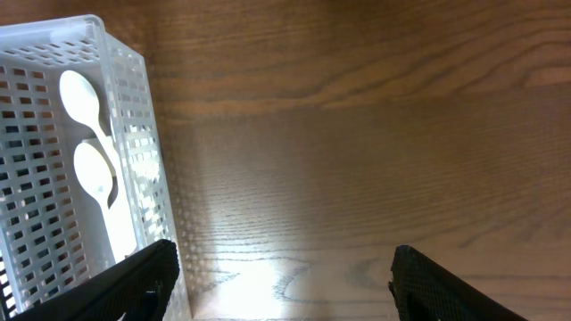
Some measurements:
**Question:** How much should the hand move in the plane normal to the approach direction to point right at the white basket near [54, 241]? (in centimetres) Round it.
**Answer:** 23 centimetres left, then 13 centimetres down

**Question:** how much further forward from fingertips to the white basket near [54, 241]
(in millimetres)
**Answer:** ~158 millimetres

